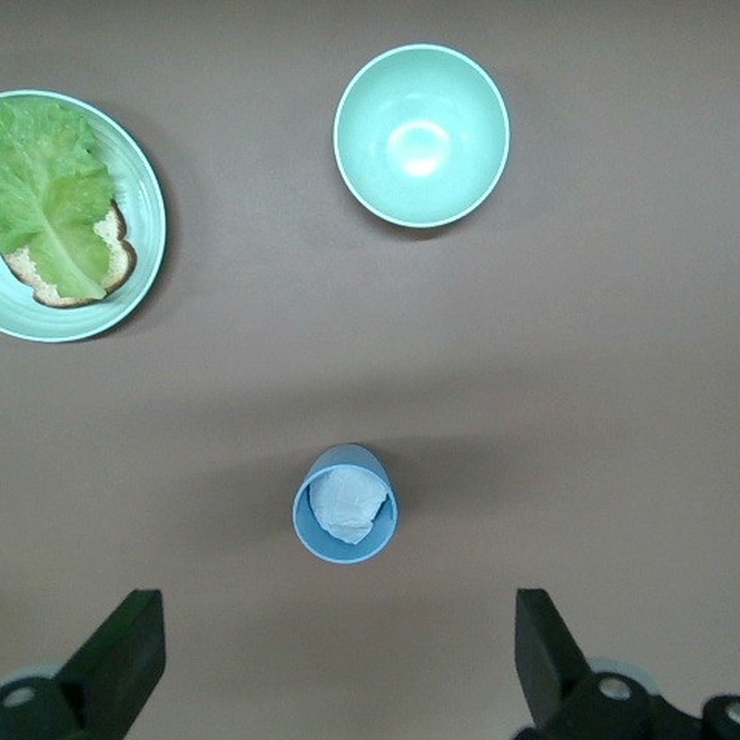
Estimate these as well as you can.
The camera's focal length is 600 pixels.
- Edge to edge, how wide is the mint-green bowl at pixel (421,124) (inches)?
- 5.3 in
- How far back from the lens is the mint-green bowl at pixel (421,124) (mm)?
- 488 mm
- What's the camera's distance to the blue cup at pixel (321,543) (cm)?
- 48.2 cm
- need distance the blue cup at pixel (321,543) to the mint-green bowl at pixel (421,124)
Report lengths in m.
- 0.351 m
